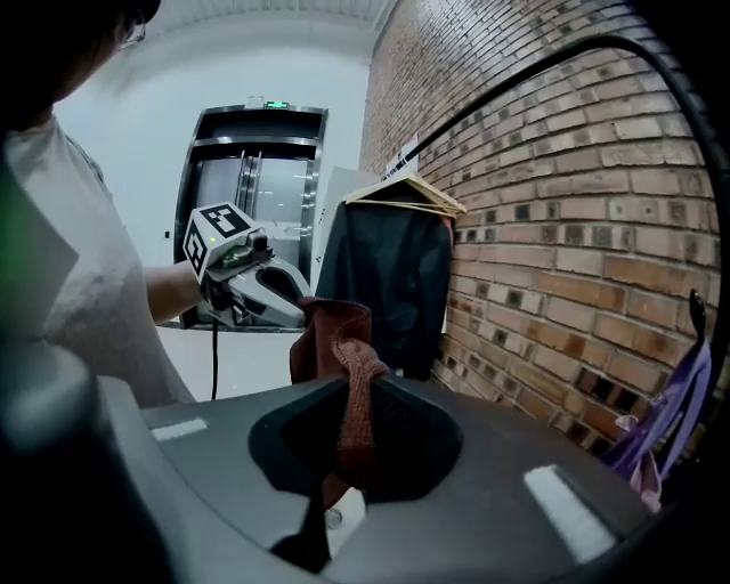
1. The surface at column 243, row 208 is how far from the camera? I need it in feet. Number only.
6.4
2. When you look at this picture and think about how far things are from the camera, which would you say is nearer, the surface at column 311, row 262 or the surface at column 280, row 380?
surface at column 280, row 380
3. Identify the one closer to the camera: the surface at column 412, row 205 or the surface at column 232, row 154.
surface at column 412, row 205
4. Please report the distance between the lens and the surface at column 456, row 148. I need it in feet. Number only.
1.8
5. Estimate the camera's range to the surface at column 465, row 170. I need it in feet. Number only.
1.7
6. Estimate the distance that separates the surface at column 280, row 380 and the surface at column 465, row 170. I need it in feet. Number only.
6.8
